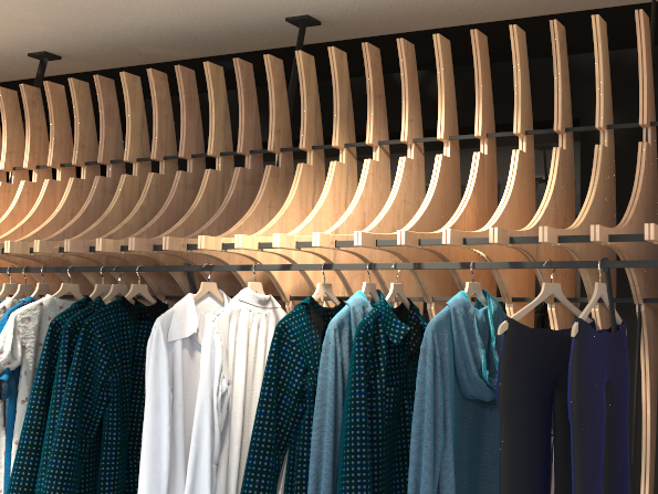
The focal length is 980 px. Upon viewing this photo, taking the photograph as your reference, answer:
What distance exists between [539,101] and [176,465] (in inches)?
134

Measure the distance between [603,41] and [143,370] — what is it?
2448mm

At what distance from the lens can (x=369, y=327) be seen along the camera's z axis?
354cm

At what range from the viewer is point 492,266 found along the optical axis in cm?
356

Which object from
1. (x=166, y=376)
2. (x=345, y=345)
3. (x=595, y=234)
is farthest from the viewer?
(x=166, y=376)

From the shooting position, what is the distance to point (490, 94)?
4.39m

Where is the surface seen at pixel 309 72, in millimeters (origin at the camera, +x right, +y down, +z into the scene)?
(-96, -854, 4795)

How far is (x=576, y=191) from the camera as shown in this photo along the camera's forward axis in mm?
6357

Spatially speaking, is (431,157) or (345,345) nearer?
(345,345)

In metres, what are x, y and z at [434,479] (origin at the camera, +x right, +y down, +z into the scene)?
(0.36, 0.79, 3.36)

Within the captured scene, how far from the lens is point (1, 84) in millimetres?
7463

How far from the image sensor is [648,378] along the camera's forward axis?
385 centimetres

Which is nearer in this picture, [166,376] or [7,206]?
[166,376]

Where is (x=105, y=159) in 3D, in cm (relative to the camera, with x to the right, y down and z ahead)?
(-120, -47, 543)

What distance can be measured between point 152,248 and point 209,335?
0.70m

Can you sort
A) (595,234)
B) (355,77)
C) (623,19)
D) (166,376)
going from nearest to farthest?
(595,234) → (166,376) → (623,19) → (355,77)

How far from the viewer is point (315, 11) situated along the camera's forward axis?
16.4 feet

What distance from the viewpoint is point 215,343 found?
12.5 ft

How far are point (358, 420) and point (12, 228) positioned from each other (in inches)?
116

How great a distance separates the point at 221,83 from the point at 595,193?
2.13 metres

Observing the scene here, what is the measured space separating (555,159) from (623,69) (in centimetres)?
210

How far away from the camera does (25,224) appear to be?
214 inches

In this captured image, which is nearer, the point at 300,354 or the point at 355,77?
the point at 300,354
